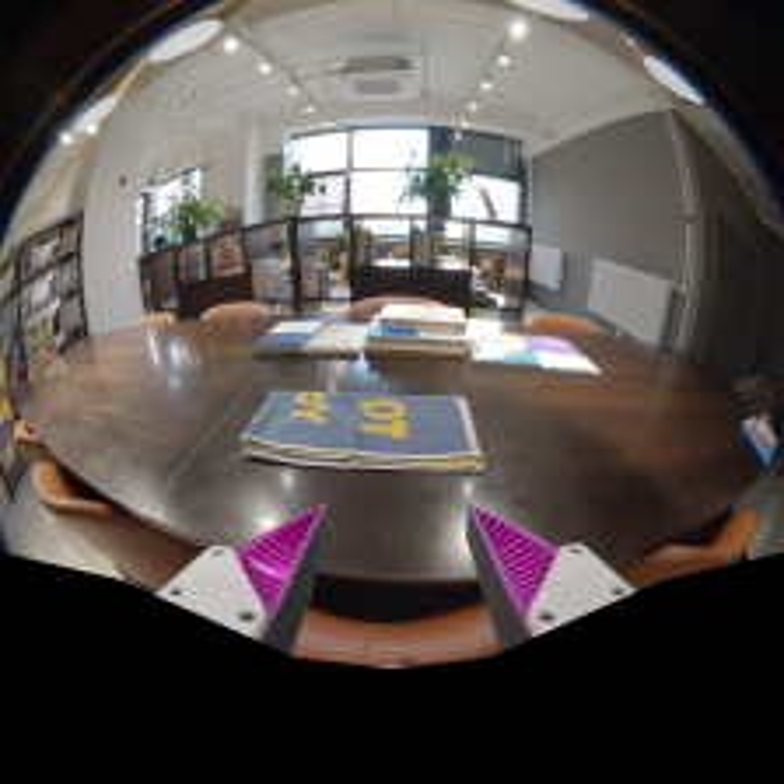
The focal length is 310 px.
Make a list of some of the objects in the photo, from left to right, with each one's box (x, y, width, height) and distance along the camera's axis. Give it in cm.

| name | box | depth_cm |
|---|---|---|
| green potted plant | [161, 189, 63, 56] | 165.9 |
| brown leather chair | [200, 301, 73, 21] | 120.2 |
| stack of books | [242, 392, 241, 80] | 46.6 |
| green potted plant | [266, 164, 60, 53] | 175.4 |
| brown leather chair | [346, 294, 98, 24] | 117.1 |
| stack of books | [364, 304, 105, 53] | 77.5 |
| brown leather chair | [525, 312, 77, 24] | 112.4 |
| white radiator | [528, 245, 36, 45] | 435.9 |
| white radiator | [588, 259, 84, 87] | 224.5 |

